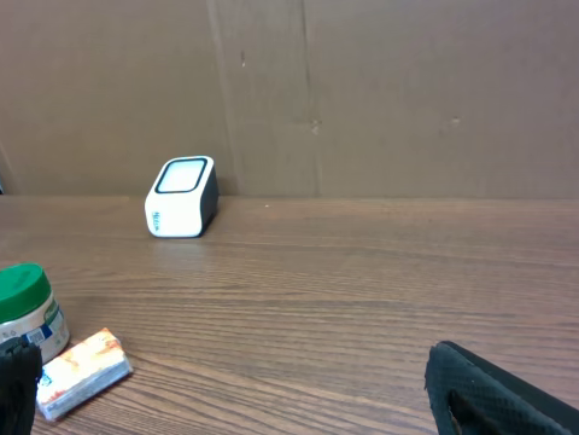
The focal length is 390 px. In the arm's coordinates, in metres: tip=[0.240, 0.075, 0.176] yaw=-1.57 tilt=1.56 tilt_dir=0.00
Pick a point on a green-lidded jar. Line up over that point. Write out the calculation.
Green-lidded jar: at (16, 307)
Spot straight below the gripper: below the image
Gap right in the image ≈ -0.219 m
Gap up in the image ≈ 0.203 m
Image right, in the arm's axes = (cos(yaw), sin(yaw)) = (cos(-1.57), sin(-1.57)) = (0.001, -1.000)
Image up, in the arm's axes = (-sin(yaw), cos(yaw)) = (1.000, 0.001)
Move = gap right · image right + gap up · image up = -0.219 · (0.001, -1.000) + 0.203 · (1.000, 0.001) = (0.203, 0.219) m
New position = tip + move = (0.240, 0.075) + (0.203, 0.219) = (0.443, 0.294) m
Length of the move = √(0.203² + 0.219²) = 0.299 m
Lined up already (within 0.02 m)? 0.299 ≥ 0.02, so no
